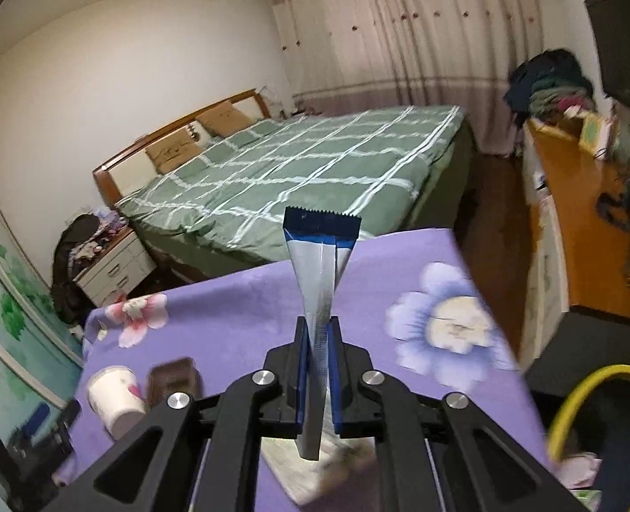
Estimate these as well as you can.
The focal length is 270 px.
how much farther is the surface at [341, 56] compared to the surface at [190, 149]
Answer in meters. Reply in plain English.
by 0.39 m
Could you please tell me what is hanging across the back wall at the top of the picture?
Light-coloured curtains
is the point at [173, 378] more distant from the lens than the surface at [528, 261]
nope
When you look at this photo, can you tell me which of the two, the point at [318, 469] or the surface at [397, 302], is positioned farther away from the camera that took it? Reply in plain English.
Farther: the surface at [397, 302]
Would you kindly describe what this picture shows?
A black two-fingered gripper holds a slim white and blue packet over a purple flowered cloth, with a bedroom containing a green and white bed, a nightstand and a wooden-topped cabinet behind it.
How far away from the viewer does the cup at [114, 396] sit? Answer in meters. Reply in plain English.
The camera is 0.20 m from the cup at [114, 396].
